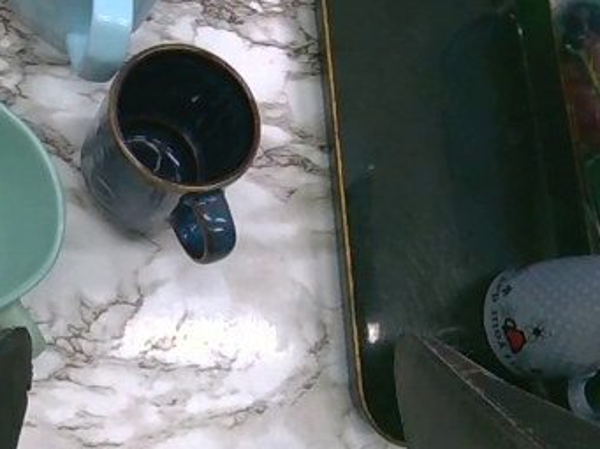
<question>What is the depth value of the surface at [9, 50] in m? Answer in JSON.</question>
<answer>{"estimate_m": 0.329}</answer>
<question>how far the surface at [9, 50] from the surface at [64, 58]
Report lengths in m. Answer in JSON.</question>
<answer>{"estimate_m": 0.026}</answer>
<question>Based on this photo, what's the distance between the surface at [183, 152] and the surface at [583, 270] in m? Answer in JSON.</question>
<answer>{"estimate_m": 0.218}</answer>
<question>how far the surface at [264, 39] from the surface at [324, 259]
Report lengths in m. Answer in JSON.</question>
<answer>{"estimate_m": 0.131}</answer>
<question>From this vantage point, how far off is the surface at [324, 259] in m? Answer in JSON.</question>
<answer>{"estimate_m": 0.382}</answer>
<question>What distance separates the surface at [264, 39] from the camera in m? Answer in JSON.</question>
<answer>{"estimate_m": 0.401}</answer>
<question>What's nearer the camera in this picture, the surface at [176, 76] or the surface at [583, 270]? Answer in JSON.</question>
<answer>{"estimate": "surface at [176, 76]"}</answer>
